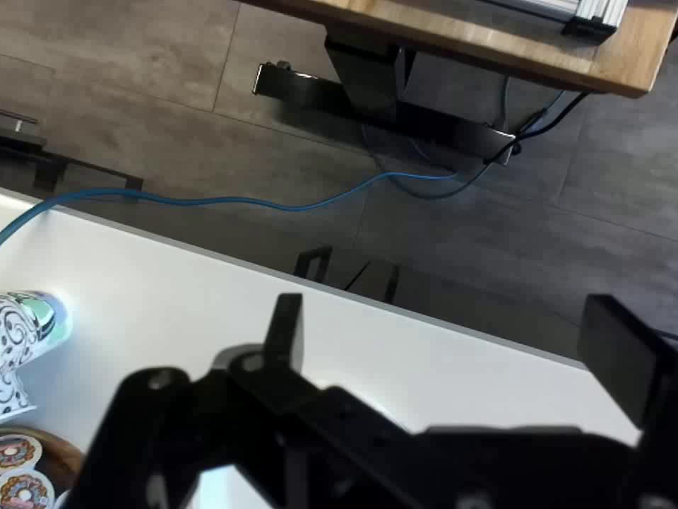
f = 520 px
Which is the closer of the two, the point seen at column 26, row 325 or pixel column 138, row 23?
Answer: The point seen at column 26, row 325
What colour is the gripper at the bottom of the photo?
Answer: The gripper is black.
Can you tell how far pixel column 338, row 332 is from the camera, in cm? A rough figure will do.
Answer: 48 cm
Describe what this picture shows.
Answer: A black gripper is held over a white surface with a patterned object and some round stickers at its left side, while a wooden tabletop and loose cables can be seen beyond it above a grey floor.
camera to pixel column 155, row 172 distance pls
(Unit: cm) A rough figure will do.
Answer: 149 cm
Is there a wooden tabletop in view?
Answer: Yes, at the top right.
Estimate depth: pixel column 494, row 321. (Unit: cm) A rough figure will do.
Answer: 141 cm
